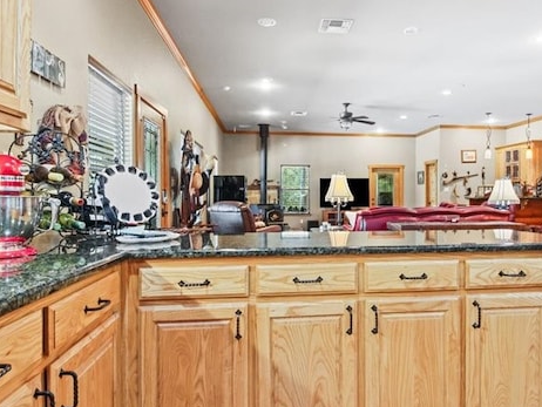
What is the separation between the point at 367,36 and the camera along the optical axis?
4.84 metres

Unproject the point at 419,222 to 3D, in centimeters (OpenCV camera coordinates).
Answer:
(185, 23, 544)

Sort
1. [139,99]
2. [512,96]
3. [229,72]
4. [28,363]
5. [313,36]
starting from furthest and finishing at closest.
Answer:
1. [512,96]
2. [229,72]
3. [313,36]
4. [139,99]
5. [28,363]

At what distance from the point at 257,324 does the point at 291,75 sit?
521cm

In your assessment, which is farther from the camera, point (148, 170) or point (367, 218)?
point (367, 218)

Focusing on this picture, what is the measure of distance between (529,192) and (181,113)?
24.5 ft

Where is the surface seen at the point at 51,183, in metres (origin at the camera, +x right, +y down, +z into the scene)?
(-0.86, -0.08, 1.86)

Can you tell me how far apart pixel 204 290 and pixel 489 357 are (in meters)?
1.25

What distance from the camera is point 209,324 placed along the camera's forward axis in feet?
5.93

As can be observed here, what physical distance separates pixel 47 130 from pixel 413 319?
5.88 feet

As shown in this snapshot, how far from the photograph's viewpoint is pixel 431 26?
4.47 m

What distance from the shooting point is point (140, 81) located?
3878 mm

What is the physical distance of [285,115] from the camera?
957 cm

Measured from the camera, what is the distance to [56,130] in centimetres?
219

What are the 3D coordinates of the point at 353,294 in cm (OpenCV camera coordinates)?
(34, 38, 183)

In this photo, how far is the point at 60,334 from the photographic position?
1.24m

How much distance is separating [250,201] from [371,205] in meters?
3.19

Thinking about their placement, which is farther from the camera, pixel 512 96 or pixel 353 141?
pixel 353 141

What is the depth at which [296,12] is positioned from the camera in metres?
4.25

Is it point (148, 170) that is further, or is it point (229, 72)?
point (229, 72)

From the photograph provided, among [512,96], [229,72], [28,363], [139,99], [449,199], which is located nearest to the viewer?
[28,363]

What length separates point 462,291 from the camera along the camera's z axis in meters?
1.86

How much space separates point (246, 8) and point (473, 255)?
329 centimetres
